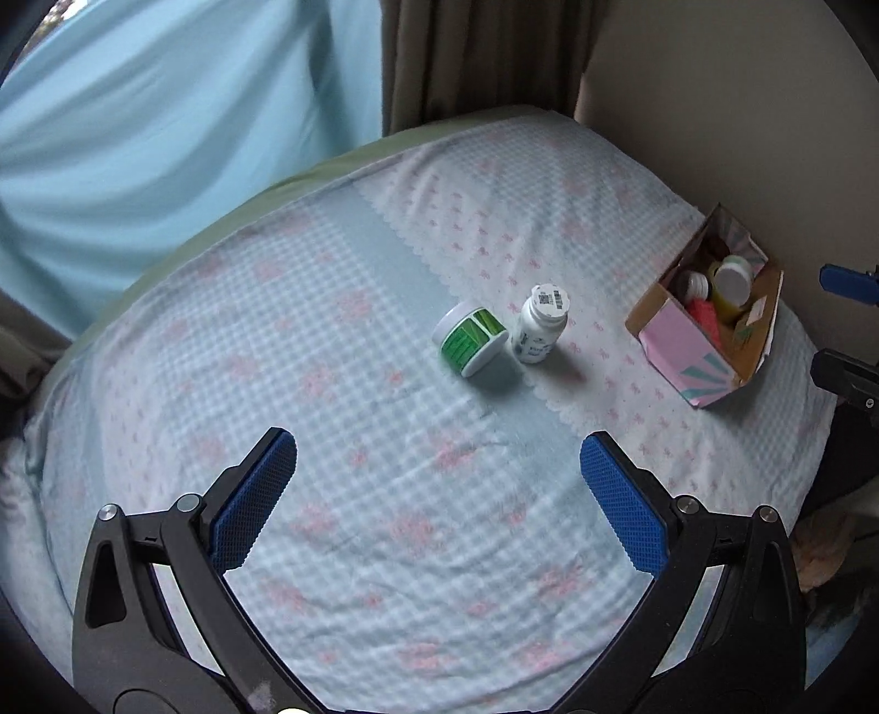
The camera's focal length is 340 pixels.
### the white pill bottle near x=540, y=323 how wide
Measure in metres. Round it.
0.05 m

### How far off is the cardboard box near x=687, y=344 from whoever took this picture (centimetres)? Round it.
32 cm

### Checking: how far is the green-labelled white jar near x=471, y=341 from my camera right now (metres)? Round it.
0.34 m

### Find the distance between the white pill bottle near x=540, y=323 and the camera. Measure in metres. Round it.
0.32 m

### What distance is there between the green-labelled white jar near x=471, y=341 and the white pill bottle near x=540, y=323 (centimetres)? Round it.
7 cm

